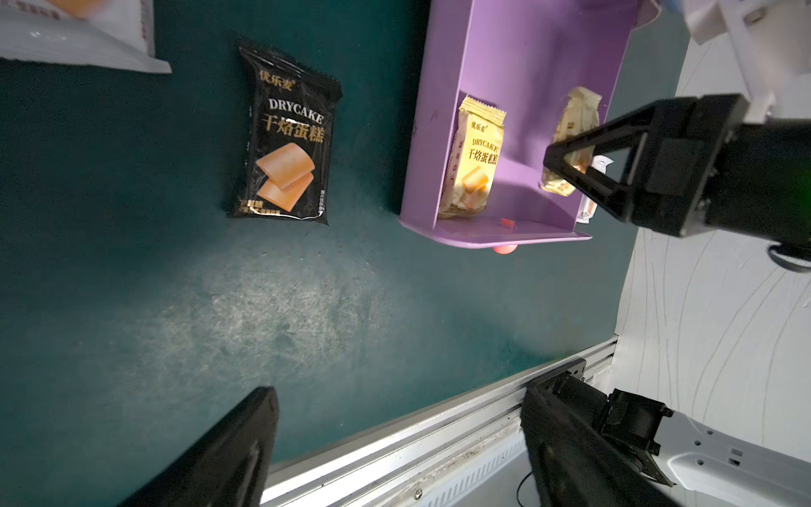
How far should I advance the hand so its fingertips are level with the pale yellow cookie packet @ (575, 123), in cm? 16.9
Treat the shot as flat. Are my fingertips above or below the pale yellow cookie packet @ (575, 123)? below
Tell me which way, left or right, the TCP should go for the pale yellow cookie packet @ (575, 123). right
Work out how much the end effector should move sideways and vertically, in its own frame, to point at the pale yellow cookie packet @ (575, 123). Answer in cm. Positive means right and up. (13.2, 7.0)
